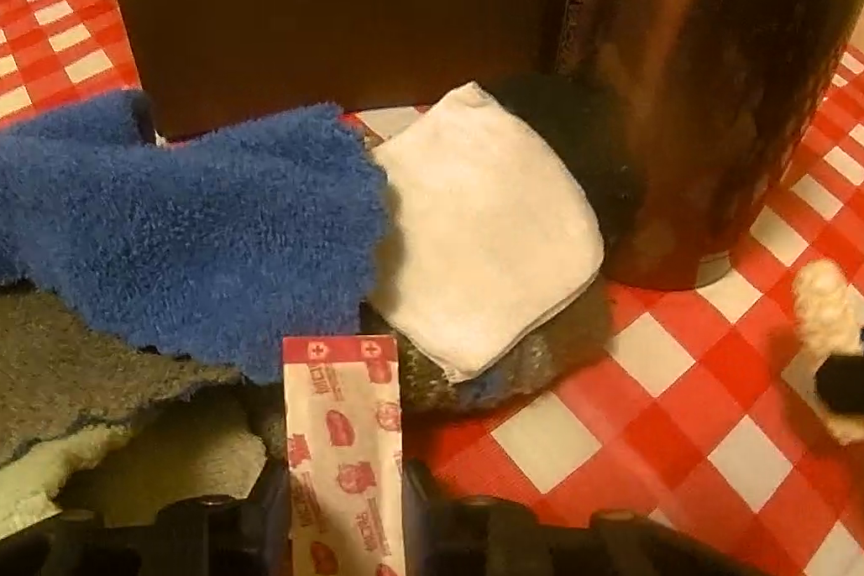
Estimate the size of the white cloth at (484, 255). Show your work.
Actual size ≈ 7.2 cm
Endpoints: (392, 138), (539, 324)
Apparent size = √((539 - 392)² + (324 - 138)²) = 237 px
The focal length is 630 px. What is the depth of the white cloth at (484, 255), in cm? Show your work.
Depth = focal length · actual size / apparent size = 630 · 7.2 / 237 = 19.1 cm
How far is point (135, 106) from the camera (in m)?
0.20
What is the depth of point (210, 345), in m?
0.17
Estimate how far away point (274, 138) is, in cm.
18.4
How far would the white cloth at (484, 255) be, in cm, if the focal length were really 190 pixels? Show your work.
Depth = focal length · actual size / apparent size = 190 · 7.2 / 237 = 5.8 cm
